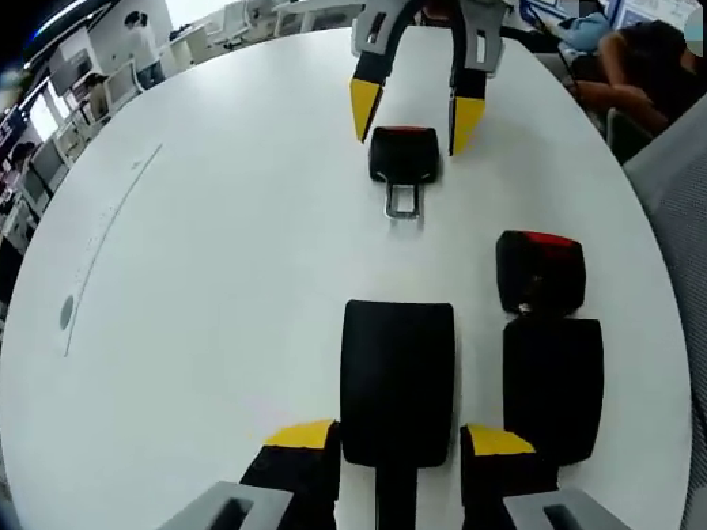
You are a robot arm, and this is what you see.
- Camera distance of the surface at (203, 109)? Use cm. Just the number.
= 32.4
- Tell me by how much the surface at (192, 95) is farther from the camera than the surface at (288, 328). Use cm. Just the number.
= 21.2
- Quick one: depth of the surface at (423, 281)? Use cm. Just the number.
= 16.2
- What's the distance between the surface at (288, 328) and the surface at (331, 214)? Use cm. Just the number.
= 8.1
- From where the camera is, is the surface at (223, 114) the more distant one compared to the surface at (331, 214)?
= Yes
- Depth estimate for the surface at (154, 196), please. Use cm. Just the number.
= 24.3
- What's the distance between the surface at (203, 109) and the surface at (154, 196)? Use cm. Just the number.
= 16.7
